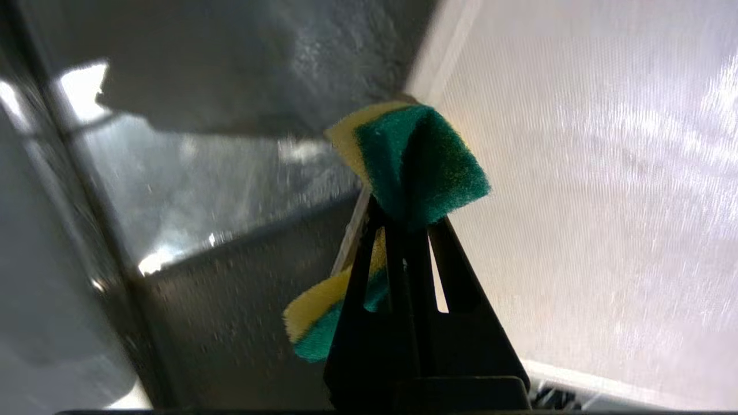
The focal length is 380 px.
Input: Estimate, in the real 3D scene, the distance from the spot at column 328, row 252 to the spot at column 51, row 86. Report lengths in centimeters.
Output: 23 cm
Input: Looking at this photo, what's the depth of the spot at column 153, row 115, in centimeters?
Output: 28 cm
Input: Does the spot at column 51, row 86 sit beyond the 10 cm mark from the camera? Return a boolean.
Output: true
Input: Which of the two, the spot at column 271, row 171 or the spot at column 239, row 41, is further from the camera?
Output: the spot at column 271, row 171
